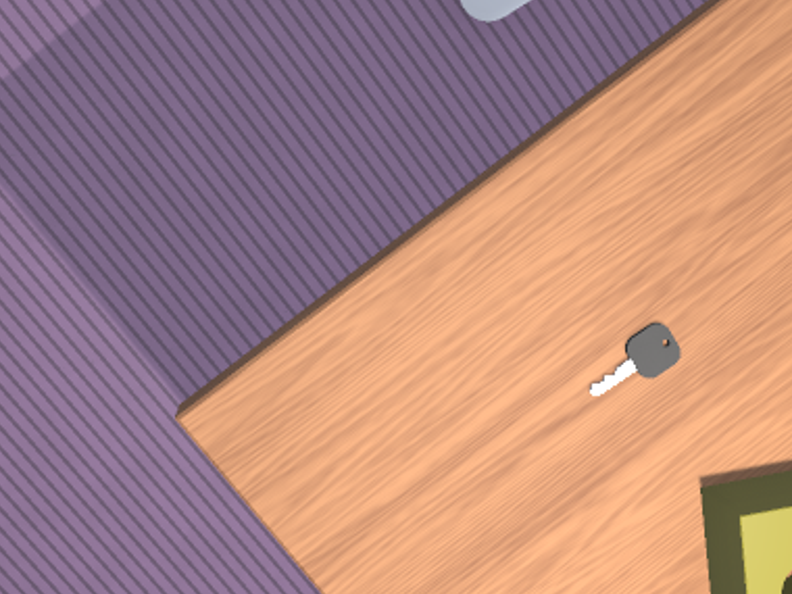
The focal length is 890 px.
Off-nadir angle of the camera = 12 degrees
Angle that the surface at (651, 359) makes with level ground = 0 degrees
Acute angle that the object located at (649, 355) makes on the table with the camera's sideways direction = 33 degrees
